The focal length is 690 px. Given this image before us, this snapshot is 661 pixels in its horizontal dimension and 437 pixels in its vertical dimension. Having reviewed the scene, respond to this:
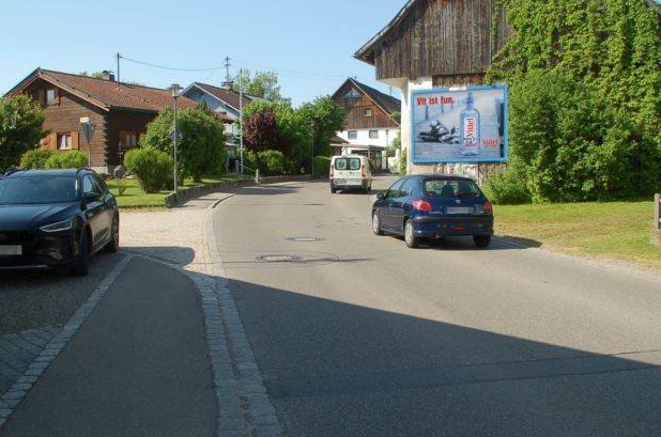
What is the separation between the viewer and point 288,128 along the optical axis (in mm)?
53383

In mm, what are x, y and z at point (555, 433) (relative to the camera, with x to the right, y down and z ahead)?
(1348, 1287, 4198)

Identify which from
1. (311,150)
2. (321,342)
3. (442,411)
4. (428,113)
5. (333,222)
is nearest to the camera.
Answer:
(442,411)

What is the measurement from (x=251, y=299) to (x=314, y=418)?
4237 millimetres

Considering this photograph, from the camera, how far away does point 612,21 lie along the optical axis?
24966mm

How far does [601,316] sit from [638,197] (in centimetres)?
1811

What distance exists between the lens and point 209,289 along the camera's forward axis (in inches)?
368

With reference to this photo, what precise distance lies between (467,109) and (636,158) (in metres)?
6.25

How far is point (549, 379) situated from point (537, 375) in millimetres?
125

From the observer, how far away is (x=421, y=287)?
30.6ft

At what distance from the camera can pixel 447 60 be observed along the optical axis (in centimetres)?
2787

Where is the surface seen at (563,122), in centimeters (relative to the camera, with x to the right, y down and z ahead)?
(739, -306, 2199)

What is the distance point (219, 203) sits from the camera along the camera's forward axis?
28149mm

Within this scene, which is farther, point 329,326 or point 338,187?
point 338,187

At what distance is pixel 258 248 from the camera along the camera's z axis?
45.7ft

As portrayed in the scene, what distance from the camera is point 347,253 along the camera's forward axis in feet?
42.8

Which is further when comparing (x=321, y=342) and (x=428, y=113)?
(x=428, y=113)

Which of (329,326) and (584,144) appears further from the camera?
(584,144)

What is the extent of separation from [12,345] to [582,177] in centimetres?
2004

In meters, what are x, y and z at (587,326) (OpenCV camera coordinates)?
(2.60, 1.09, 7.05)

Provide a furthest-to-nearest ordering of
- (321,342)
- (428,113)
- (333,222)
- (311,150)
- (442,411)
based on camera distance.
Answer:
(311,150)
(428,113)
(333,222)
(321,342)
(442,411)

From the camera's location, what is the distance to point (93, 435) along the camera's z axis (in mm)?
4172

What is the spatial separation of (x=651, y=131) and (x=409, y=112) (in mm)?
9250
